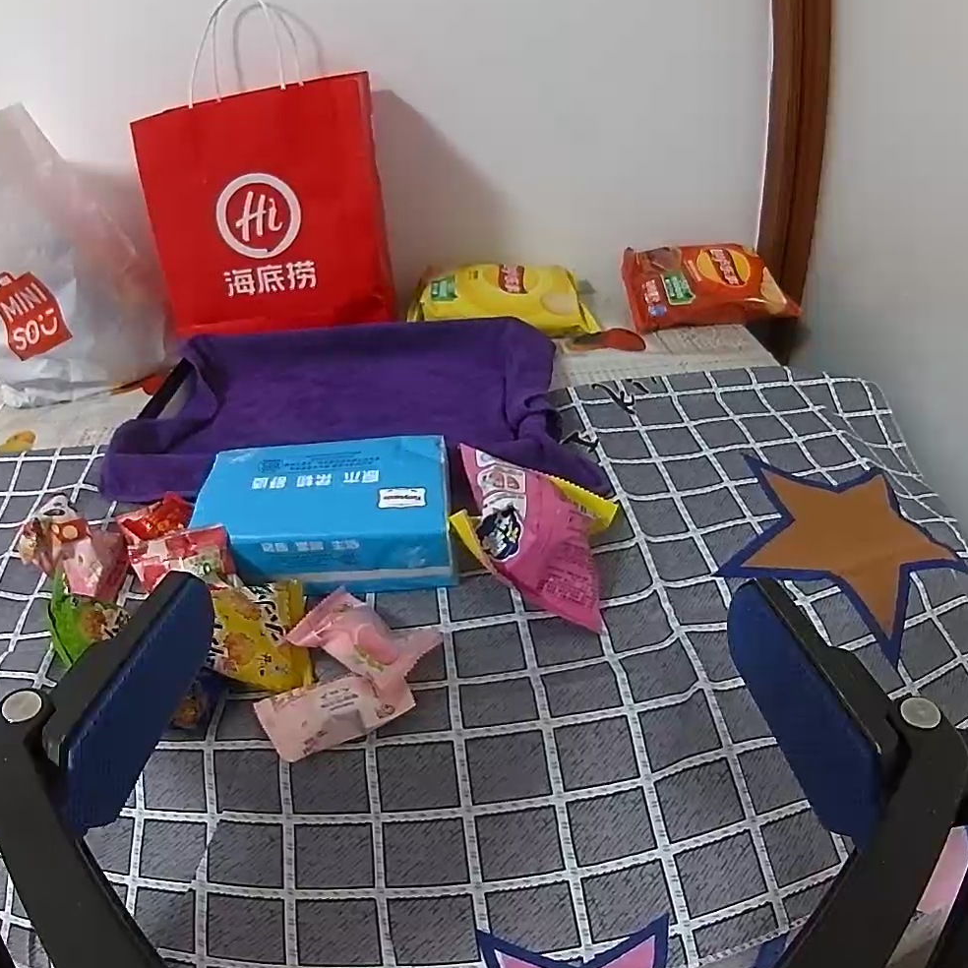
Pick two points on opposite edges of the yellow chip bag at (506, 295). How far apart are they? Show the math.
True span ≈ 17.0 cm
Endpoints: (421, 286), (584, 304)
Apparent span = √((584 − 421)² + (304 − 286)²) = 164 px
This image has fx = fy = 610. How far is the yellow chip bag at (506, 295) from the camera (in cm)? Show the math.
Depth = focal length × true span / apparent span = 610 × 17.0 / 164 = 63.2 cm
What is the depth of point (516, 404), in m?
0.45
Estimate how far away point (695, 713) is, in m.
0.26
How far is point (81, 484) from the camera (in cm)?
43.2
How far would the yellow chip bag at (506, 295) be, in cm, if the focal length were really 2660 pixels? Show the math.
Depth = focal length × true span / apparent span = 2660 × 17.0 / 164 = 275.7 cm
